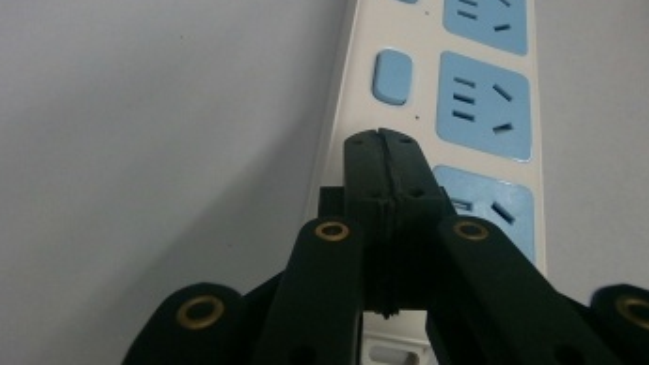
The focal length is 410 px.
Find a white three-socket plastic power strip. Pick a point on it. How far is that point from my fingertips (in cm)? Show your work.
Where the fingertips would meet: pixel (375, 162), depth ≈ 11.2 cm
White three-socket plastic power strip: pixel (448, 83), depth ≈ 13.3 cm
Forward = object depth - fingertip depth = 13.3 - 11.2 = 2.1 cm
Right of the fingertips ≈ 2.6 cm
Down from the fingertips ≈ -2.5 cm
Distance = √(forward² + right² + down²) = √(2.1² + 2.6² + (-2.5)²) = 4.2 cm
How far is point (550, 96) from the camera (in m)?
0.18
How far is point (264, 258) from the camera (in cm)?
12.5
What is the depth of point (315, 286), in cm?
5.7
